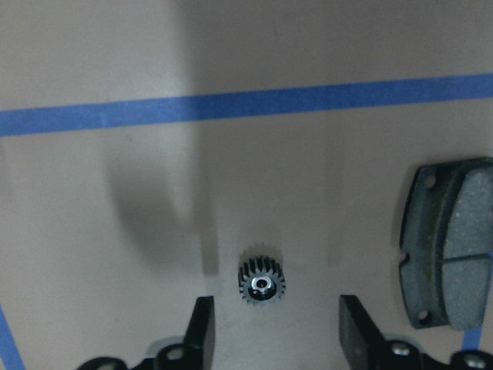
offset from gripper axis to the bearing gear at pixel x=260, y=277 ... left 7 mm, then up 15 mm
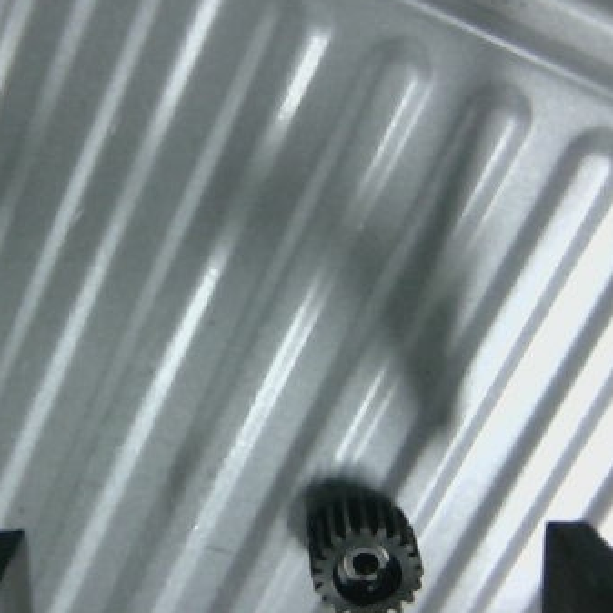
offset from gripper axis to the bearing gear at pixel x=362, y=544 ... right 16 mm, then down 1 mm
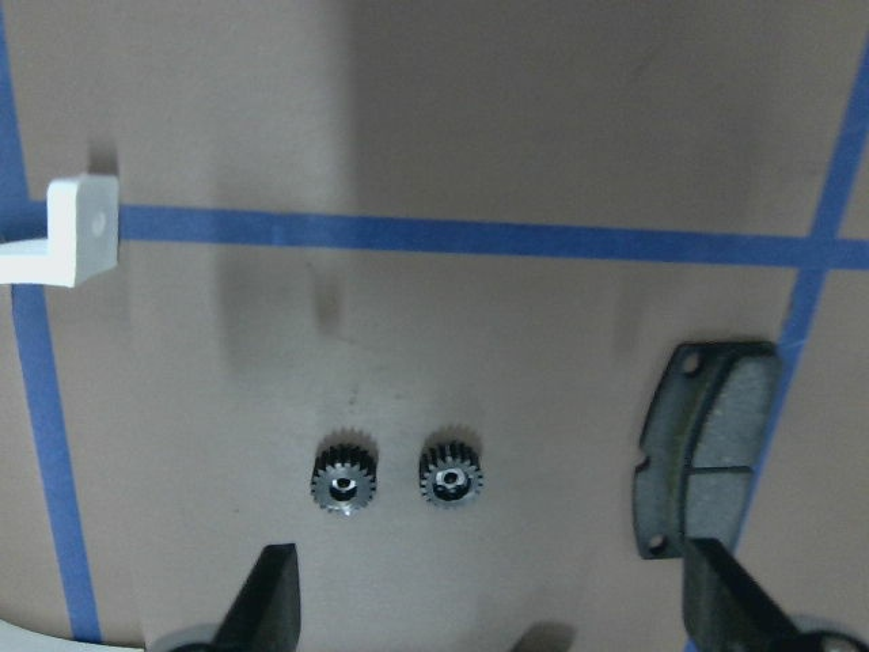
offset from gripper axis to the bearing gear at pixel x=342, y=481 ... left 45 mm, then up 0 mm
